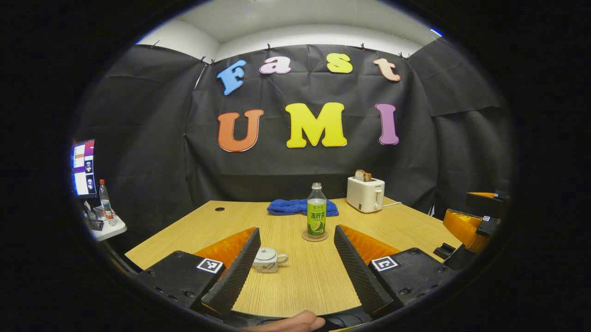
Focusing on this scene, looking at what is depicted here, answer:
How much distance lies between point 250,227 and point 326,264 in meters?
0.337

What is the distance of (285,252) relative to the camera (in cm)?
35.6

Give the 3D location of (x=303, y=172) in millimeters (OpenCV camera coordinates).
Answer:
(48, 20, 783)

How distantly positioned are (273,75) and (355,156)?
0.796m

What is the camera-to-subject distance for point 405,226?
15.12 inches

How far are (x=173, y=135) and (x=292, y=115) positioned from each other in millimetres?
792

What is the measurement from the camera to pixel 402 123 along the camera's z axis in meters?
0.666

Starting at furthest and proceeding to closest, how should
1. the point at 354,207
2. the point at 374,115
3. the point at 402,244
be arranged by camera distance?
the point at 374,115 > the point at 354,207 > the point at 402,244

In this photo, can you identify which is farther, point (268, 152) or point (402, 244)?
point (268, 152)

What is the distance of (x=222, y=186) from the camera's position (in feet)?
2.710

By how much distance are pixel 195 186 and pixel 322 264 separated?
3.039 feet

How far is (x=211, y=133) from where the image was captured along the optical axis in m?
0.818

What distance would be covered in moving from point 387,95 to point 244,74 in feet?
3.230

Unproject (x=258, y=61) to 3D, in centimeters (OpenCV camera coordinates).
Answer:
(-27.1, -92.8, 80.2)

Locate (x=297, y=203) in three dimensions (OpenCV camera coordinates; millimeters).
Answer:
(14, 188, 697)

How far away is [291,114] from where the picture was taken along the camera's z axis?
31.15 inches

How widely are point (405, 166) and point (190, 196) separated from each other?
4.583ft

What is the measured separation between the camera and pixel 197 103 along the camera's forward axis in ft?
2.633

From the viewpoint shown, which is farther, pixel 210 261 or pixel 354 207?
pixel 354 207

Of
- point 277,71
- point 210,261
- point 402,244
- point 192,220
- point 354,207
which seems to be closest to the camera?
point 210,261

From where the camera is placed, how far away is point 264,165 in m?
0.801

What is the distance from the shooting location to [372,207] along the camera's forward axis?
54.9 centimetres

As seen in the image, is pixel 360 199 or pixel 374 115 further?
pixel 374 115
